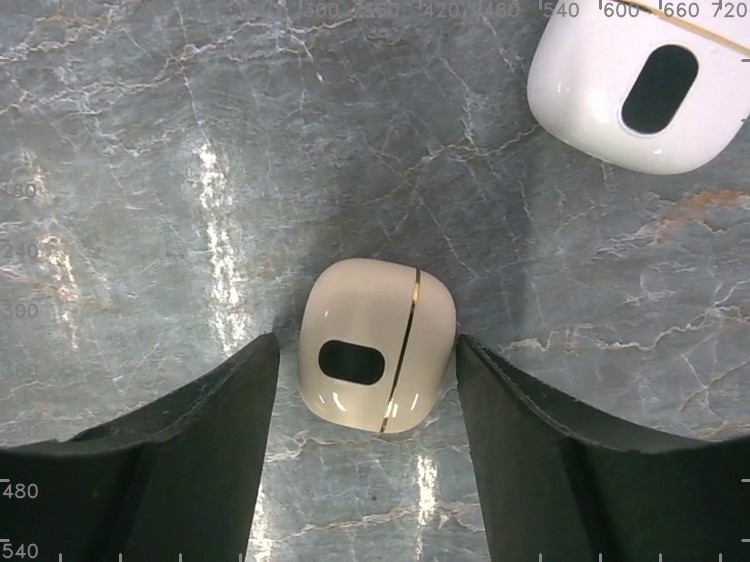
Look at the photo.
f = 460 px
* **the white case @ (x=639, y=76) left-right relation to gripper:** right
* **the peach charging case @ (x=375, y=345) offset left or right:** right: 3 millimetres
